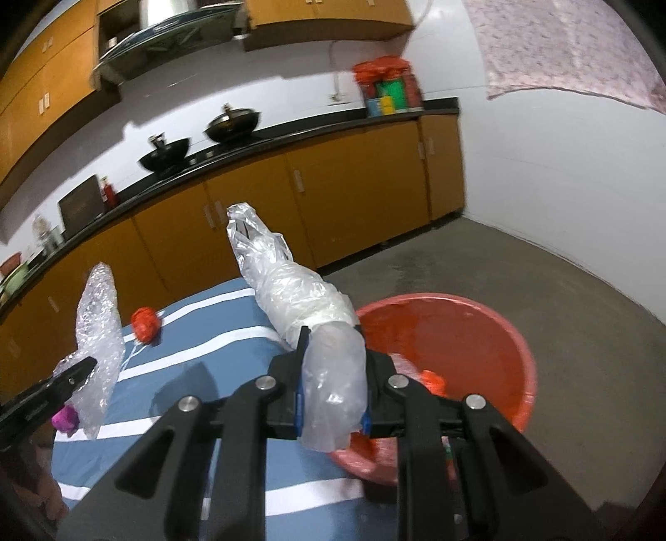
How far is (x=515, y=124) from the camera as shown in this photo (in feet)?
3.088

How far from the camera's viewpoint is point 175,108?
112.4cm

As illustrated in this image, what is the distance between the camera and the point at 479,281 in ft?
3.474

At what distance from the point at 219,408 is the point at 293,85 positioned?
182.0 cm

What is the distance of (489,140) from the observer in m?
1.157

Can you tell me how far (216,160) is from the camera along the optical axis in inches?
36.82

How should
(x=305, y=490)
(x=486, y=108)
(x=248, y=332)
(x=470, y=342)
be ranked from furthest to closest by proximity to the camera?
1. (x=486, y=108)
2. (x=248, y=332)
3. (x=470, y=342)
4. (x=305, y=490)

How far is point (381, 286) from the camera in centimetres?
121.7

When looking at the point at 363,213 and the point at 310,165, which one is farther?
the point at 363,213

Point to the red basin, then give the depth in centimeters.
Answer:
(479,333), 31.9 centimeters

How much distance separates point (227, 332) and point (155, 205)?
875mm

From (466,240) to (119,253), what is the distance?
187.2 centimetres

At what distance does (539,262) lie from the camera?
1.029 meters

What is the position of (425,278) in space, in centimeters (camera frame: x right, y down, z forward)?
(45.7, 3.5, 118.9)

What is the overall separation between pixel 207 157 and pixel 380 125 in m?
0.874

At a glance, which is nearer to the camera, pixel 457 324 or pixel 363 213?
pixel 457 324

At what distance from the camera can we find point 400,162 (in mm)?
1269

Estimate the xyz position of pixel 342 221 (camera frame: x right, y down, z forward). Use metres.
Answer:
(0.054, -0.256, 1.289)
